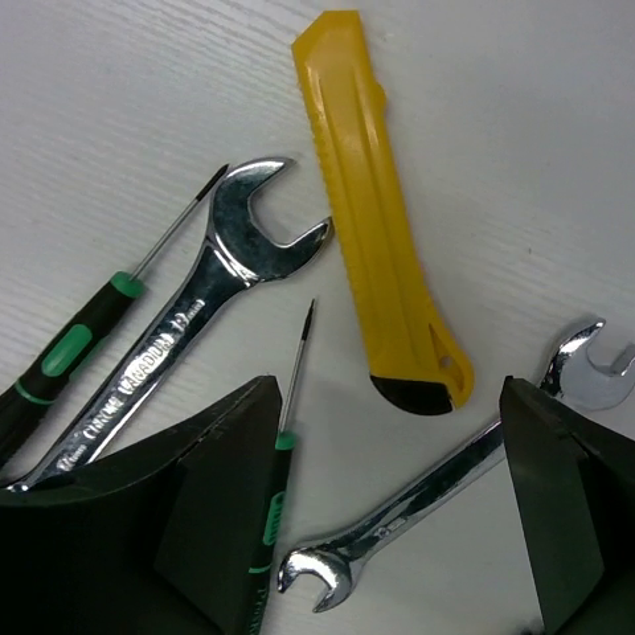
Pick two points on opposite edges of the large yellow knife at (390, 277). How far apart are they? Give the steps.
Actual size ≈ 12.5 cm
Edges: (310, 26), (434, 413)
Size in the image = √((434 − 310)² + (413 − 26)²) = 406 px
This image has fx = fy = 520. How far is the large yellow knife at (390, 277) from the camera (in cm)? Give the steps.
Distance from the camera = focal length × actual size / size in the image = 520 × 12.5 / 406 = 16.0 cm
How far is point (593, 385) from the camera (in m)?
0.182
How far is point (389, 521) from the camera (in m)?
0.192
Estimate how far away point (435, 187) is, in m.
0.167
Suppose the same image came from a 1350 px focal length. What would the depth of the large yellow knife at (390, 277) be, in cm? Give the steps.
Distance from the camera = focal length × actual size / size in the image = 1350 × 12.5 / 406 = 41.6 cm
